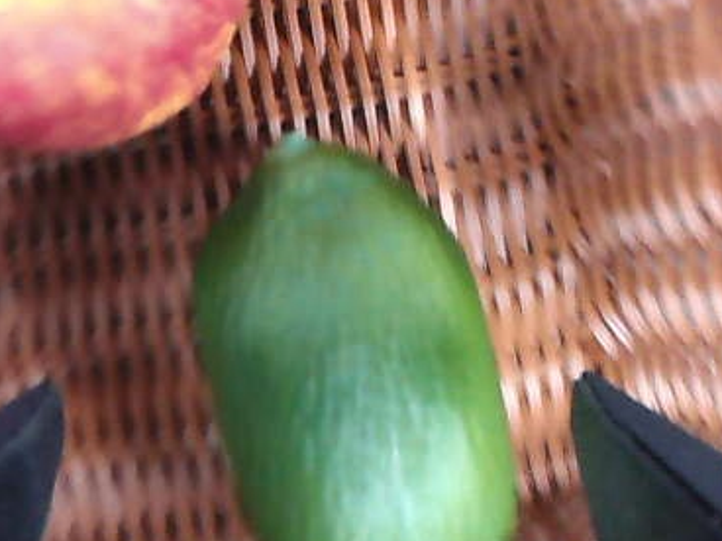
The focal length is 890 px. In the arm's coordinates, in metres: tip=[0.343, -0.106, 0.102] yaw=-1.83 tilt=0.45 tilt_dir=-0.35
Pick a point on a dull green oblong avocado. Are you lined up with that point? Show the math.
Dull green oblong avocado: pixel (358, 387)
Where the gripper would land: (323, 389)
Error right in the picture ≈ 0.005 m
Error up in the picture ≈ 0.000 m
Picture right, in the arm's axes = (cos(yaw), sin(yaw)) = (cos(-1.83), sin(-1.83)) = (-0.256, -0.967)
Picture up, in the arm's axes = (-sin(yaw), cos(yaw)) = (0.967, -0.256)
Move = error right × picture right + error up × picture up = 0.005 × (-0.256, -0.967) + 0.000 × (0.967, -0.256) = (-0.001, -0.005) m
New position = tip + move = (0.343, -0.106) + (-0.001, -0.005) = (0.342, -0.111) m
Length of the move = √((-0.001)² + (-0.005)²) = 0.005 m
Lined up (within 0.02 m)? 0.005 < 0.02, so yes
